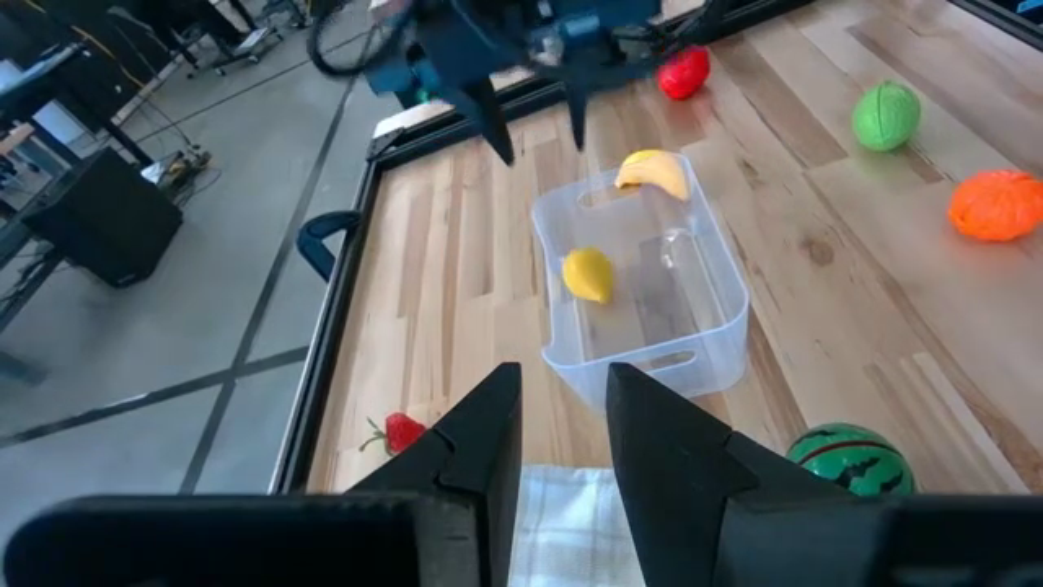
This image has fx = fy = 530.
> If the small yellow fruit seen at (589, 266) slides left in the image, does the sideways gap between it and the strawberry seen at (400, 432) get smaller?
yes
> Counting items across the picture from one side, which side, left or right, should you count from for the red fruit seen at (682, 74) to be counted before the strawberry seen at (400, 432)?
right
> If you convert top-origin pixel y to y-up coordinates using y' = height - y, which has the larger y', the strawberry seen at (400, 432) or the small yellow fruit seen at (589, 266)?
the small yellow fruit
